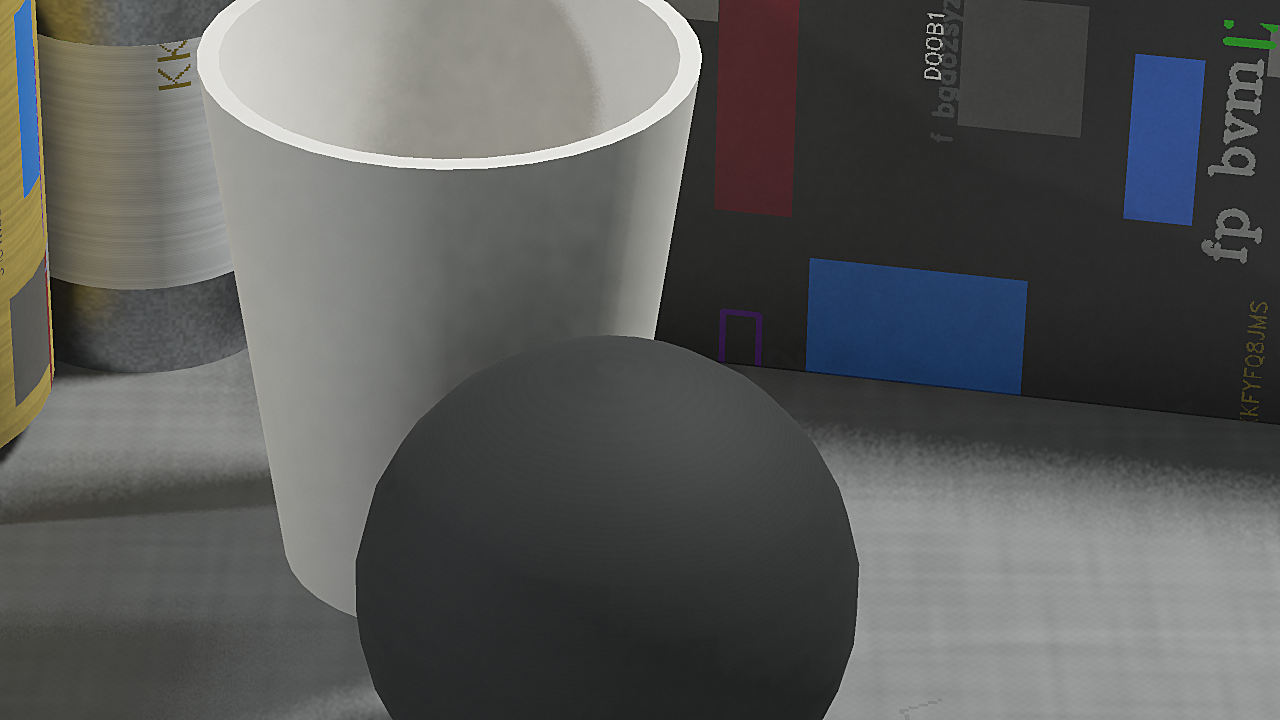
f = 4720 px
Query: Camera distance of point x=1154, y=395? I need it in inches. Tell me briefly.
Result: Somewhere near 28.9 inches.
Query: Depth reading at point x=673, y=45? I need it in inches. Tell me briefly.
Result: About 26.2 inches.
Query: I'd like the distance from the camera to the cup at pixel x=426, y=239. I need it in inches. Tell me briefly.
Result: It's 25.0 inches away.
